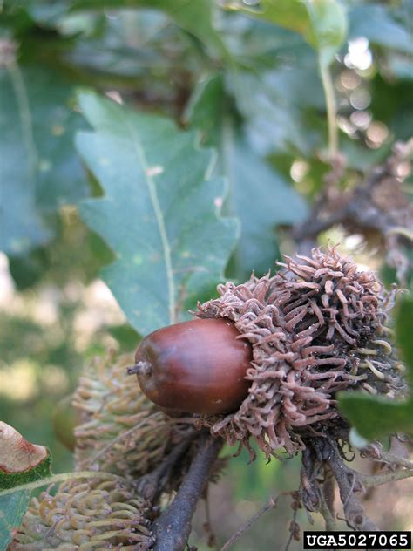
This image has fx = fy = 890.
Question: Does the fringed acorn cup at (x=306, y=349) surpass 9 cm in width?
Answer: No

Question: Does the brown acorn nut surpass 3 cm in width?
Answer: No

Question: Work out which of the fringed acorn cup at (x=306, y=349) and the green oak leaf at (x=154, y=211) is closer to the camera.
Answer: fringed acorn cup

Question: Would you say the leaf stem at (x=329, y=109) or the brown acorn nut is farther from the camera?
Answer: leaf stem

Question: What's the end-to-end length of the leaf stem at (x=329, y=109) (centimeters)?
Answer: 2.8

